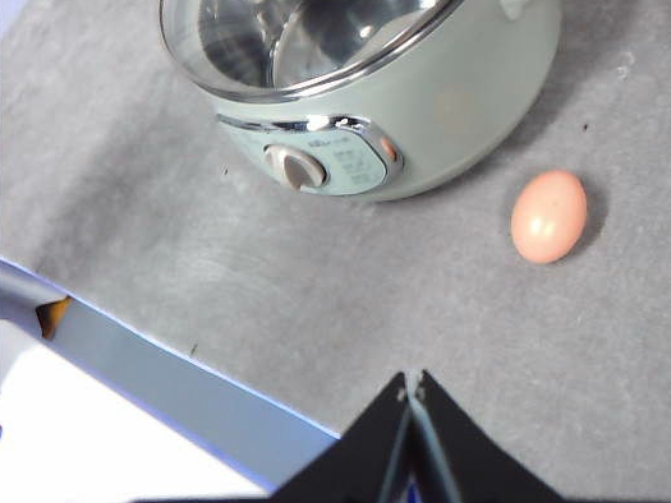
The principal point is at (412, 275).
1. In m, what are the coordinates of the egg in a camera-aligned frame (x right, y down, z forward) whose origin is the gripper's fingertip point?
(0.080, -0.060, 0.203)
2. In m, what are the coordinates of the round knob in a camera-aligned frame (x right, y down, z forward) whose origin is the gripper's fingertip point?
(-0.071, -0.091, 0.219)
